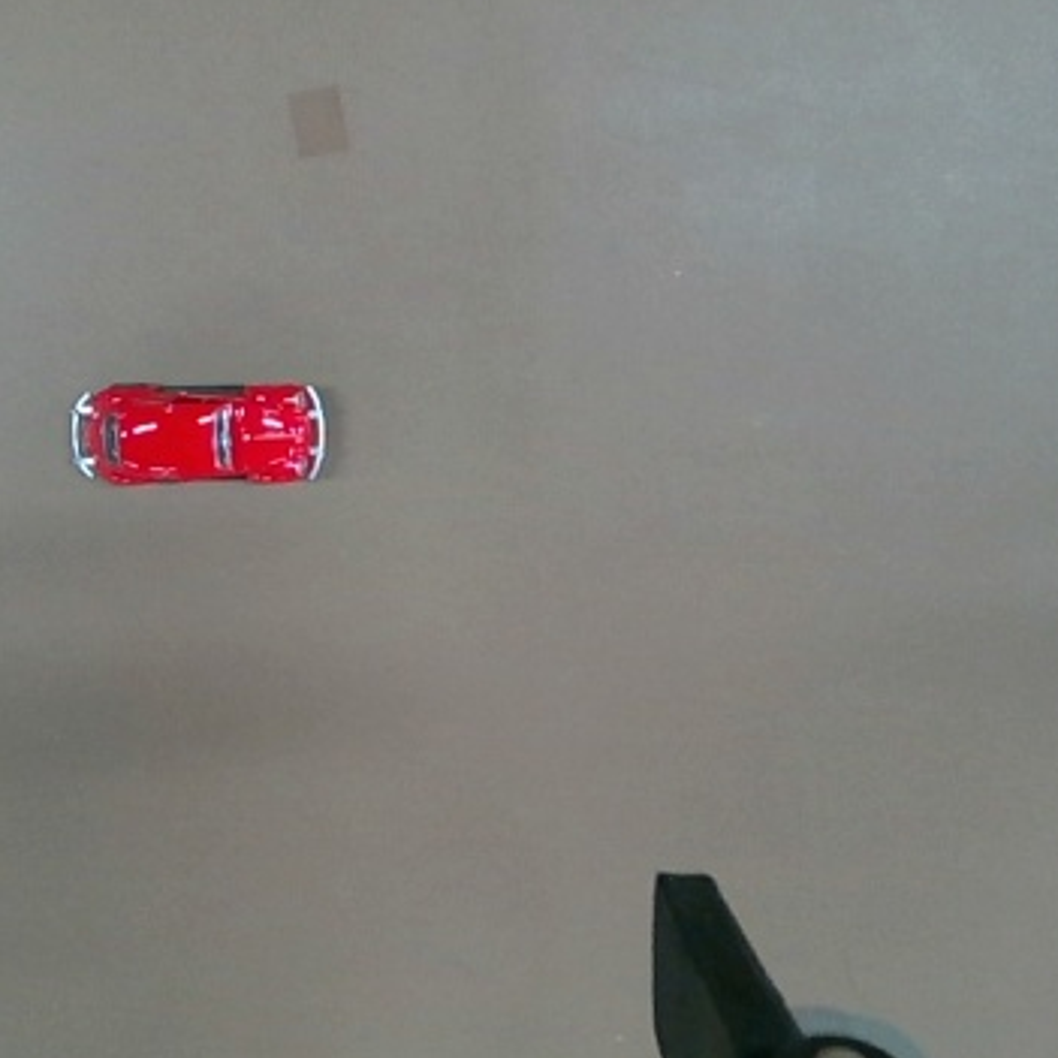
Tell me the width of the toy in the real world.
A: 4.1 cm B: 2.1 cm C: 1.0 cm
A: 4.1 cm
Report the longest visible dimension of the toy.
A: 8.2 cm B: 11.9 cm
B: 11.9 cm
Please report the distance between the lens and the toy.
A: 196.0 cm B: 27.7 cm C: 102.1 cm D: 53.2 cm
D: 53.2 cm
